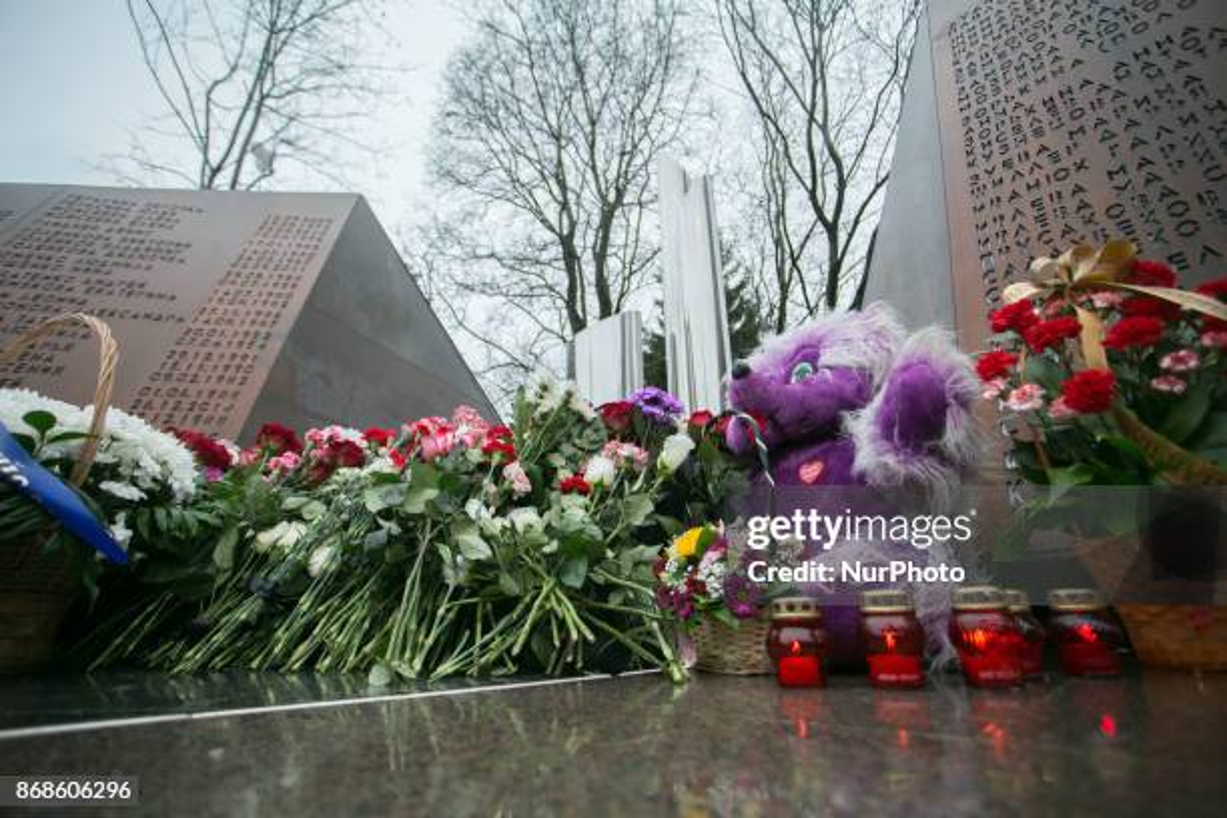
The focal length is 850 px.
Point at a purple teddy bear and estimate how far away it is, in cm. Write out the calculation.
Location: (863, 442)
Edge pixels: (839, 313), (939, 658)
Span in pixels = √((939 - 839)² + (658 - 313)²) = 359 px
Physical span ≈ 49.2 cm
Distance = focal length × physical span / span in pixels = 850 × 49.2 / 359 = 116.5 cm
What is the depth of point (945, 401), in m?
1.080
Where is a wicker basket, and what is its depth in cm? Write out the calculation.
Location: (732, 646)
Edge pixels: (694, 644), (766, 652)
Span in pixels = √((766 - 694)² + (652 - 644)²) = 72 px
Physical span ≈ 8.9 cm
Distance = focal length × physical span / span in pixels = 850 × 8.9 / 72 = 105.1 cm
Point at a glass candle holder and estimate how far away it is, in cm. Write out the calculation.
Location: (893, 640)
Edge pixels: (881, 592), (903, 686)
Span in pixels = √((903 - 881)² + (686 - 592)²) = 97 px
Physical span ≈ 10.4 cm
Distance = focal length × physical span / span in pixels = 850 × 10.4 / 97 = 91.1 cm
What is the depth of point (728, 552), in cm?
103.2
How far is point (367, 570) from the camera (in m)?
1.221
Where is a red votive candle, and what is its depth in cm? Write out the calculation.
Location: (985, 638)
Edge pixels: (973, 586), (999, 686)
Span in pixels = √((999 - 973)² + (686 - 586)²) = 103 px
Physical span ≈ 10.9 cm
Distance = focal length × physical span / span in pixels = 850 × 10.9 / 103 = 90.0 cm
